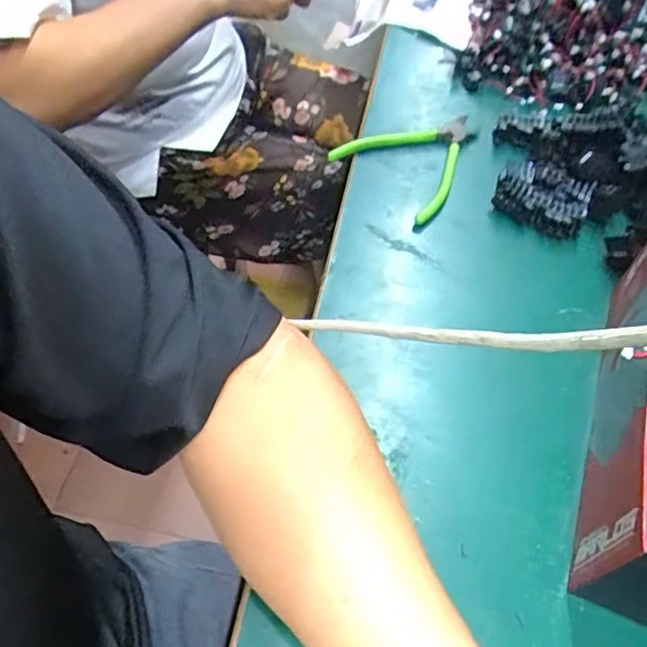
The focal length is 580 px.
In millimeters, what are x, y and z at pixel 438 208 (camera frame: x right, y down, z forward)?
(97, -97, 489)

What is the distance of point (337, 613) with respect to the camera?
0.264 metres

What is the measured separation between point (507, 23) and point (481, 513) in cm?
47.7

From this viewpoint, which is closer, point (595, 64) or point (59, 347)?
point (59, 347)

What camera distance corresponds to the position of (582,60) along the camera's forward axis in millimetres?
555

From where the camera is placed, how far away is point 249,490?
28.9 centimetres

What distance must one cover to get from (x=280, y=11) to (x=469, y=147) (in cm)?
21.2

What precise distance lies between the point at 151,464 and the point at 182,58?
1.621 feet

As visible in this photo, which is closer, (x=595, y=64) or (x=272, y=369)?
(x=272, y=369)

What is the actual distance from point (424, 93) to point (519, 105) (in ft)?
0.307

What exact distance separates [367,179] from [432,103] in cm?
12.5

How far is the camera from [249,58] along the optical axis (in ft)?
2.536

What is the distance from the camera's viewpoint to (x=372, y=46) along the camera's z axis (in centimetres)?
67.9

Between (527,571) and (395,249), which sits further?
(395,249)

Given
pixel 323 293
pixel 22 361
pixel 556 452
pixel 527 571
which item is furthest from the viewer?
pixel 323 293

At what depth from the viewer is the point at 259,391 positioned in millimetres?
307

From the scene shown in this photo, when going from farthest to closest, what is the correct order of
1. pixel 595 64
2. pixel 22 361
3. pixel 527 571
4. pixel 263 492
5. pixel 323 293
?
pixel 595 64, pixel 323 293, pixel 527 571, pixel 263 492, pixel 22 361

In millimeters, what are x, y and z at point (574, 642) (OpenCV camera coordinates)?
(135, 171, 313)

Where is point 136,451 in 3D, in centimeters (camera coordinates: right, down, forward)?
(-10.4, 7.1, 32.5)

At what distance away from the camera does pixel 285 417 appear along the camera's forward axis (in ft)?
0.992

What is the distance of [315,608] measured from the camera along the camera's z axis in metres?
0.271

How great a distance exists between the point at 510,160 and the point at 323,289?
205 millimetres

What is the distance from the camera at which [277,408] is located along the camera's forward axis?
11.95 inches
